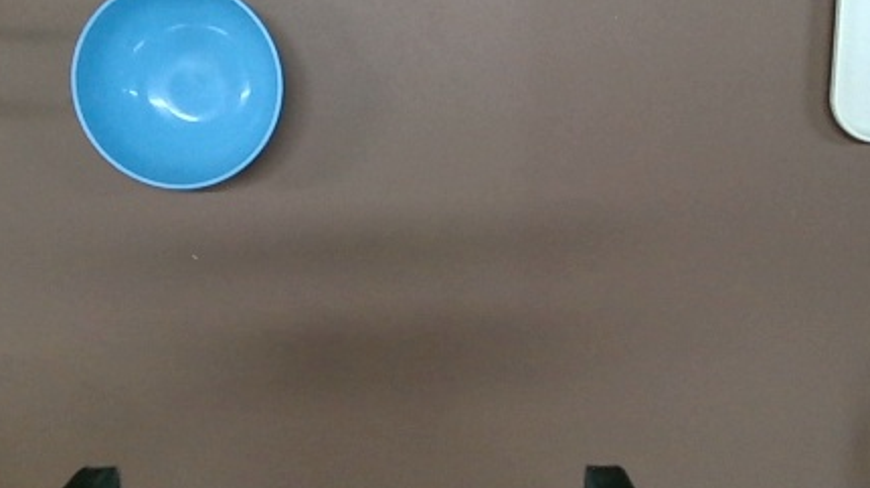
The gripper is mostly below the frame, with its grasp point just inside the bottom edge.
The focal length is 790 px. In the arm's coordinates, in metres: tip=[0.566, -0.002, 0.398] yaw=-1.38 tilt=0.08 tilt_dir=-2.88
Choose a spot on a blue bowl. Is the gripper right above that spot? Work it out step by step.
Blue bowl: pixel (177, 67)
Spot straight below the gripper: (387, 177)
Error right in the image ~ -0.143 m
Error up in the image ~ 0.082 m
Image right, in the arm's axes = (cos(yaw), sin(yaw)) = (cos(-1.38), sin(-1.38)) = (0.190, -0.982)
Image up, in the arm's axes = (-sin(yaw), cos(yaw)) = (0.982, 0.190)
Move = error right * image right + error up * image up = -0.143 * (0.190, -0.982) + 0.082 * (0.982, 0.190) = (0.053, 0.156) m
New position = tip + move = (0.566, -0.002) + (0.053, 0.156) = (0.619, 0.154) m
Length of the move = sqrt(0.053**2 + 0.156**2) = 0.165 m
Lined up (within 0.02 m)? 0.165 >= 0.02, so no
